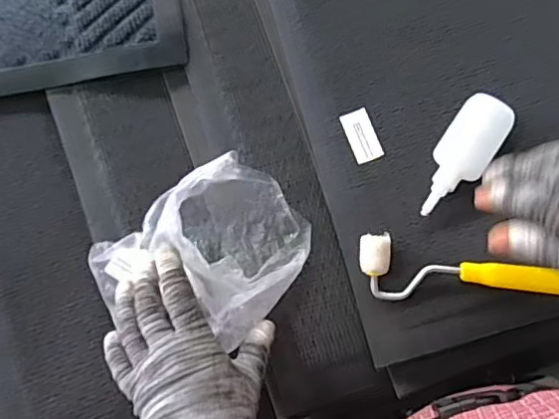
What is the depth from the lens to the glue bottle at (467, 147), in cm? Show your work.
Opposite edges: (499, 99), (421, 215)
True size across the view ~ 12.8 cm
Size in the image = sqrt((499 - 421)**2 + (215 - 99)**2) = 140 px
Focal length ~ 550 px
Depth = focal length * true size / size in the image = 550 * 12.8 / 140 = 50.3 cm
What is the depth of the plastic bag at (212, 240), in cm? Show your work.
Opposite edges: (108, 312), (278, 183)
True size across the view ~ 18.1 cm
Size in the image = sqrt((278 - 108)**2 + (312 - 183)**2) = 213 px
Depth = focal length * true size / size in the image = 550 * 18.1 / 213 = 46.7 cm
